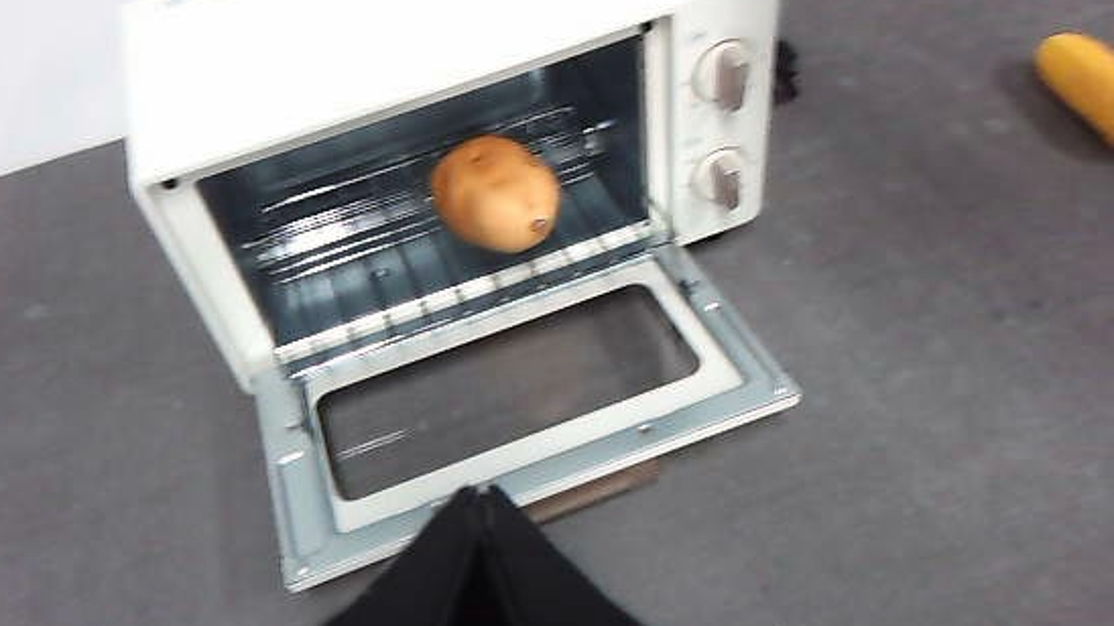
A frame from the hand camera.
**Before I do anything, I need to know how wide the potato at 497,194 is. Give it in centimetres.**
7.8 cm

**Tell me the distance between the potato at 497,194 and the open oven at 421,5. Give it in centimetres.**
11.8 cm

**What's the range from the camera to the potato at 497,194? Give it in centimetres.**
53.6 cm

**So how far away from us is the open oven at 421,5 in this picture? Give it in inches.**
21.2 in

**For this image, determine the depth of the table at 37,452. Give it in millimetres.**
633 mm

